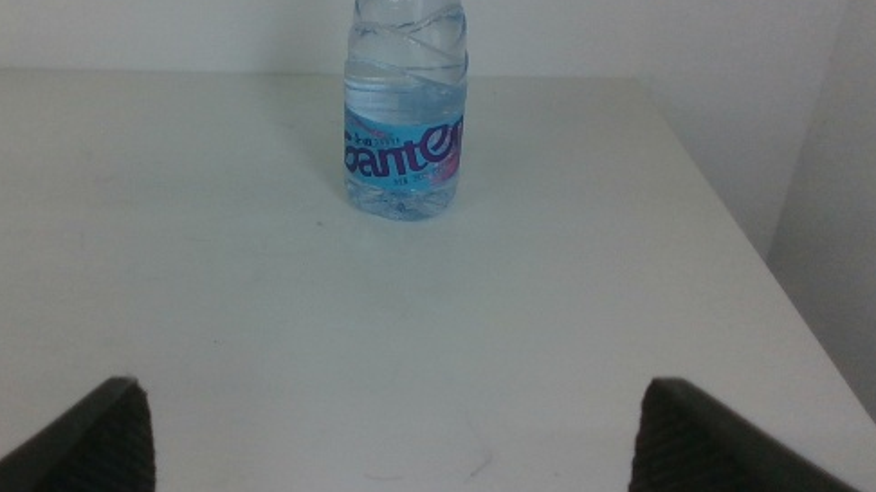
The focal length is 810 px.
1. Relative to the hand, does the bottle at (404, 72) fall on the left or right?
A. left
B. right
B
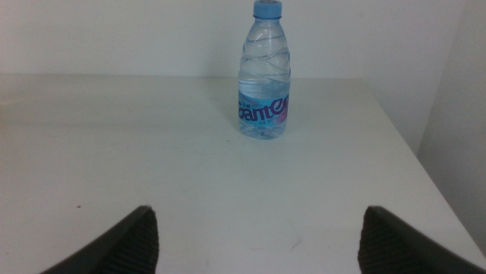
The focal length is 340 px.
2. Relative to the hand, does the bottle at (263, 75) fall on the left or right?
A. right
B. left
A
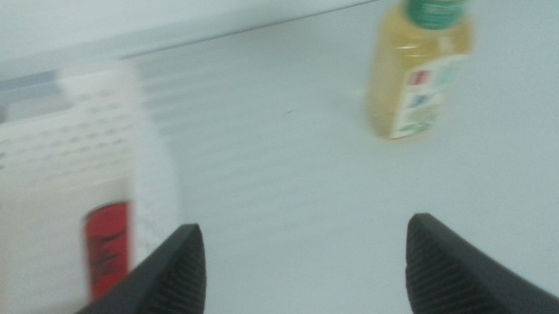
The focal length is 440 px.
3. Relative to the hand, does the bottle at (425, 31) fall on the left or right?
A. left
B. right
B
